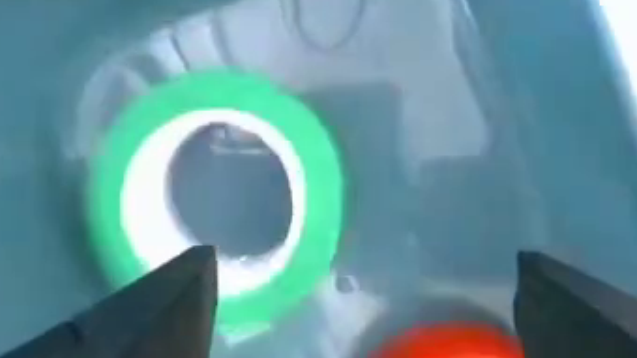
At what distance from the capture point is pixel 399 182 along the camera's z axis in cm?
16.7

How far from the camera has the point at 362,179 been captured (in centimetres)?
16.8

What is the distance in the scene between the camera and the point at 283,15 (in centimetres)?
16.6

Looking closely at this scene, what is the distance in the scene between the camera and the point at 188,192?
6.54 inches

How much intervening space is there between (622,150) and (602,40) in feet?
0.098

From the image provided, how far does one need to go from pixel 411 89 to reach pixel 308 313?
0.225ft

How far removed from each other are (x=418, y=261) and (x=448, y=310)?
1.6 cm

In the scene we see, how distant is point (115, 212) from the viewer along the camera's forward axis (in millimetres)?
147

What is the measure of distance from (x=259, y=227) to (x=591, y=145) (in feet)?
0.302

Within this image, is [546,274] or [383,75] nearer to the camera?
[546,274]

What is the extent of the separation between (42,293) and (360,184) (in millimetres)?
96

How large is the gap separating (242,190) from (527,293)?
88 mm

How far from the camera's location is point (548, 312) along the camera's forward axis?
0.093 metres

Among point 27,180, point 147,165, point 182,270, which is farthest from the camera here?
point 27,180

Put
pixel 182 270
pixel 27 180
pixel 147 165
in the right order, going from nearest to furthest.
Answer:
1. pixel 182 270
2. pixel 147 165
3. pixel 27 180

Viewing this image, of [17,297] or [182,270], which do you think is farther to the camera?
[17,297]

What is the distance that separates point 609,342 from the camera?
7.8 cm

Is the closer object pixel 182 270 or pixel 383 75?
pixel 182 270

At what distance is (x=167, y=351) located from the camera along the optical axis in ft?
0.265

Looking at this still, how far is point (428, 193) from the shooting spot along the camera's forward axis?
167mm

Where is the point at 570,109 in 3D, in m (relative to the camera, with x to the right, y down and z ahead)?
(0.067, -0.019, 0.162)

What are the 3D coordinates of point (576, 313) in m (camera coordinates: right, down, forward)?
(0.036, 0.019, 0.085)

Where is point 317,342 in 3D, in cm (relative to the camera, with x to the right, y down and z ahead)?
(0.0, 4.6, 17.2)
